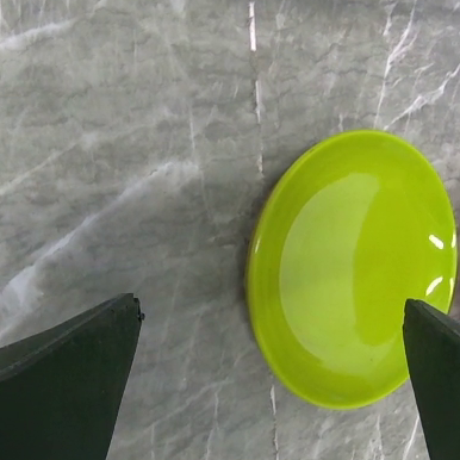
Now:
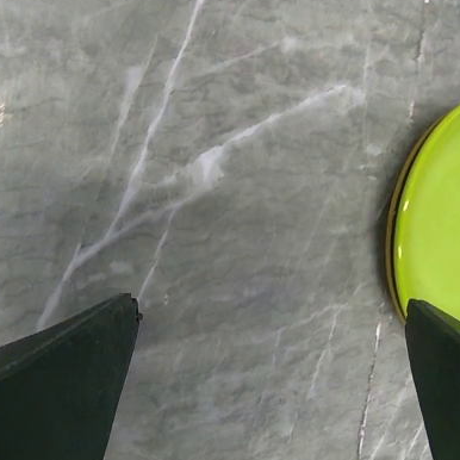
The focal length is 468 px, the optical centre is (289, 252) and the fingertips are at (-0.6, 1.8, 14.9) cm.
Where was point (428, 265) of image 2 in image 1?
[309, 322]
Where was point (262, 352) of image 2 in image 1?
[137, 452]
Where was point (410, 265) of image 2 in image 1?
[287, 326]
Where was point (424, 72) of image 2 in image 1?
[268, 121]
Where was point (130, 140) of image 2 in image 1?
out of view
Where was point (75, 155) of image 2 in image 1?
out of view
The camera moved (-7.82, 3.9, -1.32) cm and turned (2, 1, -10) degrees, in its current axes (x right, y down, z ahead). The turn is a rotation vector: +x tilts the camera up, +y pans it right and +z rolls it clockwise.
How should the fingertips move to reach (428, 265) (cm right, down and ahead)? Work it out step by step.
Match in image 1: (309, 322)
Lens distortion: small
Corrected for the turn = (309, 322) rotated by (-2, -1, 10) degrees = (287, 340)
Disparity in x = 287 - 428 = -141 px
Pixels from centre = 287 - 289 = -2 px
Depth = (focal length * move right - pixels from centre * move ahead) / disparity = (468 * (-7.82) - (-2) * (-1.32)) / (-141) = (-3659.76 - 2.64) / (-141) = -3662.4 / (-141) = 26.0 cm
Right of the camera = (x - centre x) * depth / focal length = (428 - 289) * 26.0 / 468 = 7.7 cm
Down from the camera = (y - centre y) * depth / focal length = (265 - 252) * 26.0 / 468 = 0.7 cm
From the fingertips = (right, down, depth) - fingertips = (7.7, 0.7, 26.0) - (-0.6, 1.8, 14.9) = (8.3, -1.1, 11.1) cm
Between the fingers? no
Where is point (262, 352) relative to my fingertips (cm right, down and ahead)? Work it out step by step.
Match in image 1: (137, 452)
Lens distortion: small
Corrected for the turn = (137, 452) rotated by (-2, -1, 10) degrees = (91, 442)
Disparity in x = 91 - 262 = -171 px
Pixels from centre = 91 - 289 = -198 px
Depth = (focal length * move right - pixels from centre * move ahead) / disparity = (468 * (-7.82) - (-198) * (-1.32)) / (-171) = (-3659.76 - 261.36) / (-171) = -3921.12 / (-171) = 22.9 cm
Right of the camera = (x - centre x) * depth / focal length = (262 - 289) * 22.9 / 468 = -1.3 cm
Down from the camera = (y - centre y) * depth / focal length = (352 - 252) * 22.9 / 468 = 4.9 cm
From the fingertips = (right, down, depth) - fingertips = (-1.3, 4.9, 22.9) - (-0.6, 1.8, 14.9) = (-0.7, 3.1, 8.0) cm
Between the fingers? no
